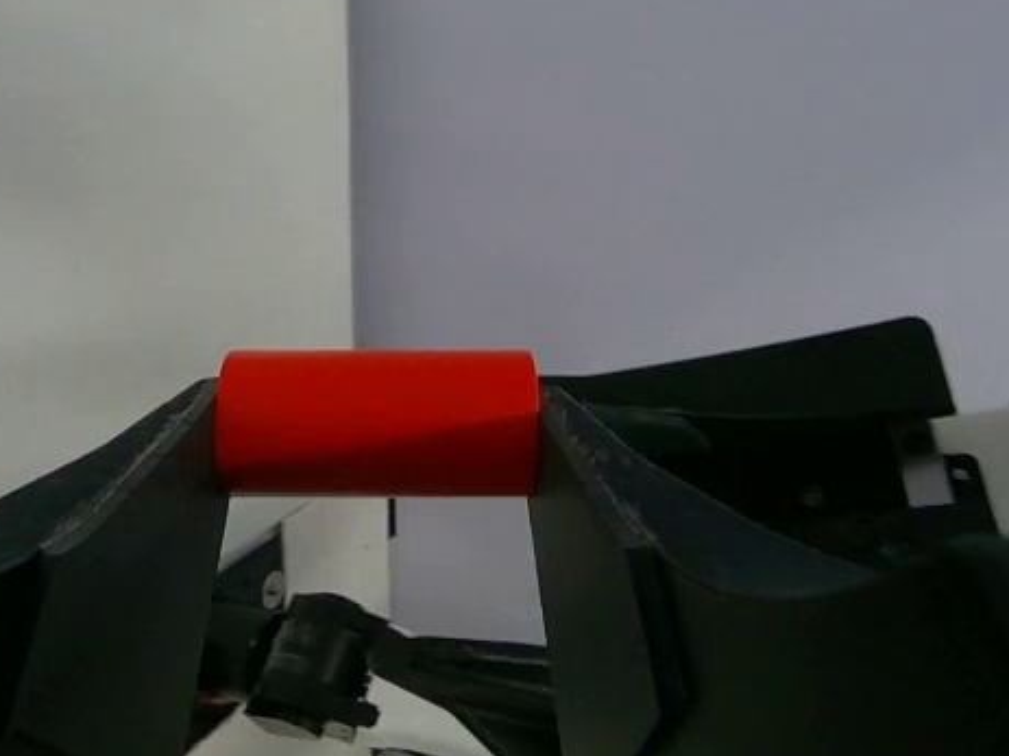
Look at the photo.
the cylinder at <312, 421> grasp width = 22mm.
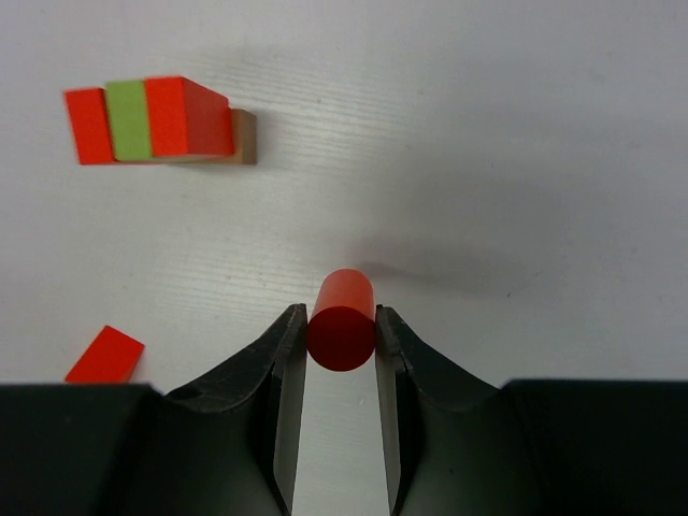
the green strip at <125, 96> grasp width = 13mm.
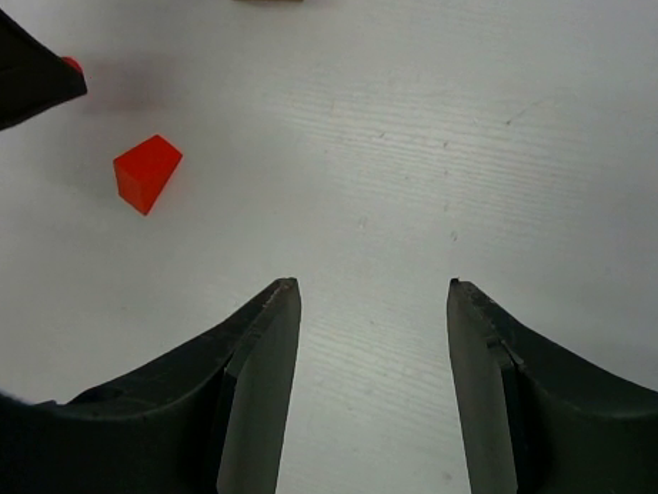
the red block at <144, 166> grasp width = 30mm.
